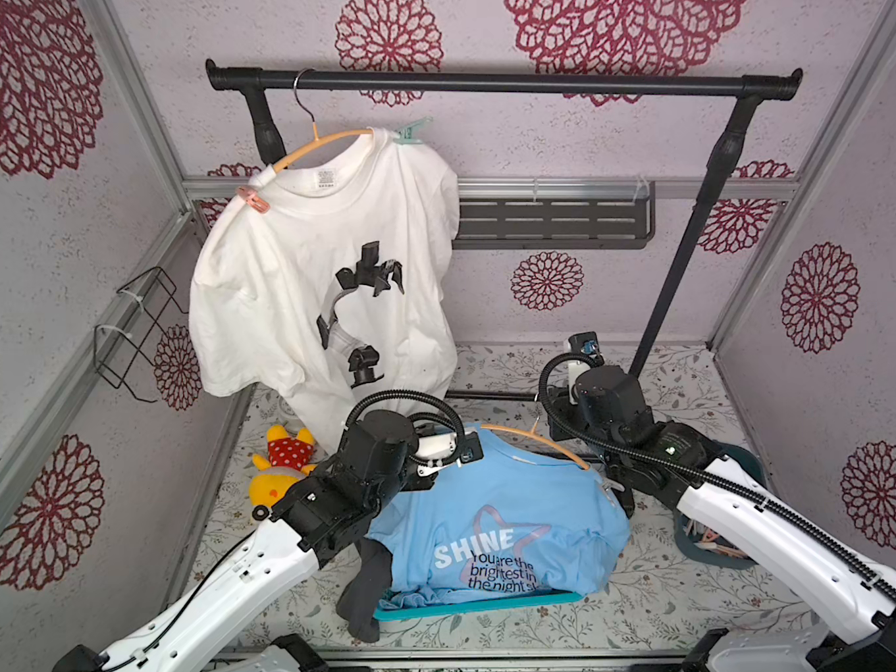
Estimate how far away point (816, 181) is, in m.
0.925
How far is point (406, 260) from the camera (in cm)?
80.7
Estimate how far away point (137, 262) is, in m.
0.845
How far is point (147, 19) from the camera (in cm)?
75.2
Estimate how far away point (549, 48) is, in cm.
78.5
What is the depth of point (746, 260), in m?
1.095
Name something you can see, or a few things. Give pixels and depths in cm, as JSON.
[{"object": "mint green clothespin", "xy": [405, 136], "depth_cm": 68.3}, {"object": "white t-shirt", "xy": [320, 291], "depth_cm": 73.7}, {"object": "pink clothespin", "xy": [255, 201], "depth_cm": 58.1}, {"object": "wooden hanger with metal hook", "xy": [319, 140], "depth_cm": 61.2}, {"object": "yellow plush toy", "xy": [286, 455], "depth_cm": 95.8}, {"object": "teal perforated tray", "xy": [436, 609], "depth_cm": 76.7}]
